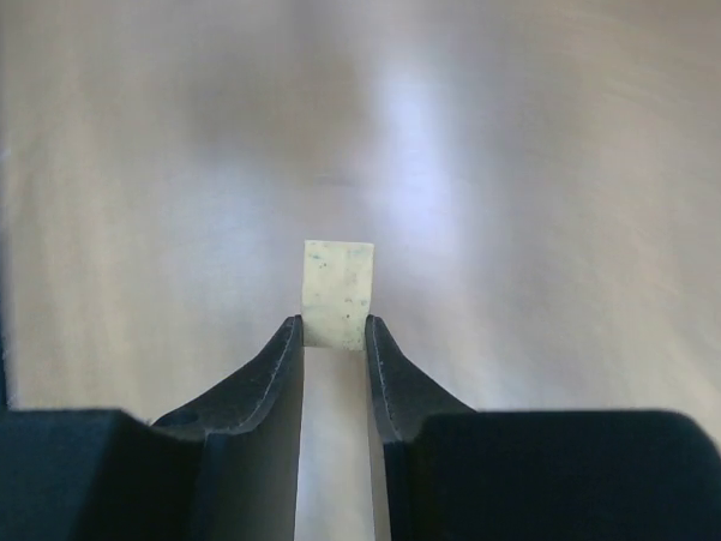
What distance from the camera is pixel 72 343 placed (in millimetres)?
224

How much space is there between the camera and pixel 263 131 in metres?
0.230

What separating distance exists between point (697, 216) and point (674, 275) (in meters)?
0.030

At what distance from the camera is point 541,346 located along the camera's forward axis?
0.214 meters

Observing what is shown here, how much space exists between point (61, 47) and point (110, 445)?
278 mm

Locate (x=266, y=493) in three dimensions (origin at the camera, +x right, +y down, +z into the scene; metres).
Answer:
(-0.015, 0.035, 0.074)

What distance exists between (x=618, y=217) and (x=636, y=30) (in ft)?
0.306

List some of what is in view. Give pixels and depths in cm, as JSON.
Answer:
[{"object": "tan eraser cube", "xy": [337, 293], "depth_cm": 14.9}]

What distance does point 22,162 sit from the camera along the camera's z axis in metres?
0.234

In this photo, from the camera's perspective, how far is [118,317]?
0.224 m

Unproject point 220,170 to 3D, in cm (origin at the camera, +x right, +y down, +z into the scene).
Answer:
(-6.9, -4.9, 22.9)

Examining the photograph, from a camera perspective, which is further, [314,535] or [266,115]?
[266,115]

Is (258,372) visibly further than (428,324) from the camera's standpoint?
No

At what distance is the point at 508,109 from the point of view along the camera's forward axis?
0.740ft

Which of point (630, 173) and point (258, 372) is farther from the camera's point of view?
point (630, 173)

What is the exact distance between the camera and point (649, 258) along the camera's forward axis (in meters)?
0.216

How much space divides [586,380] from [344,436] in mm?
111

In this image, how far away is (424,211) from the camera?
8.75 inches
